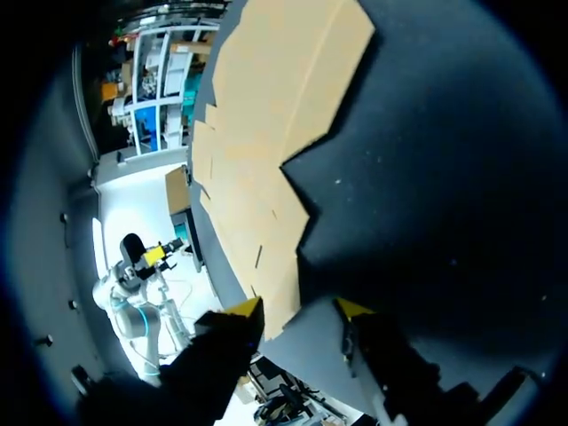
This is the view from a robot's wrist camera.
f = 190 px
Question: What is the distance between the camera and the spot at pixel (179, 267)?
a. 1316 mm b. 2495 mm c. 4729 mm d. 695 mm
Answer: b

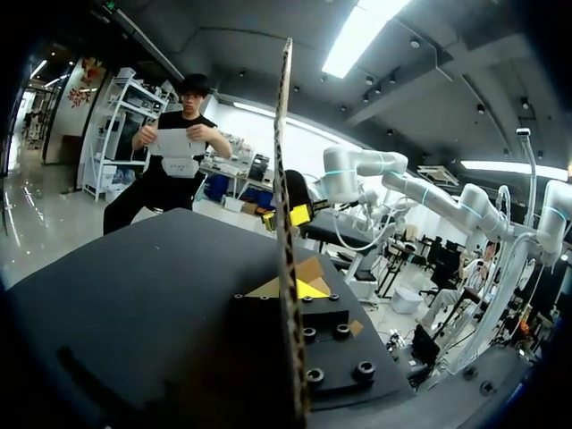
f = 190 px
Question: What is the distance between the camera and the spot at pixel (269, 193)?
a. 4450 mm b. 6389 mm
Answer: a

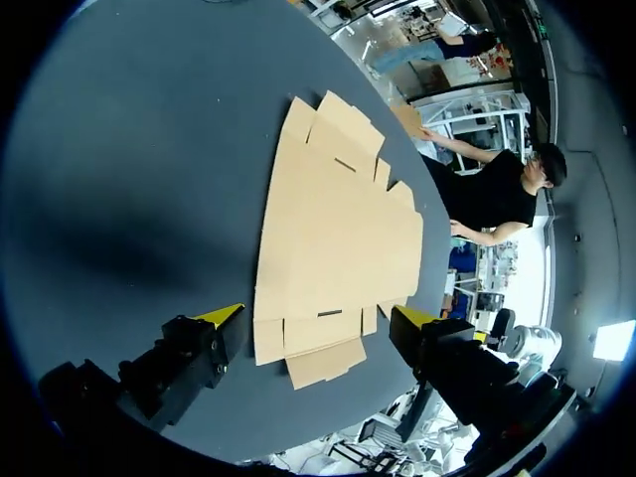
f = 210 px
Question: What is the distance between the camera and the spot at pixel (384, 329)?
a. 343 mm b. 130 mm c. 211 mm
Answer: a

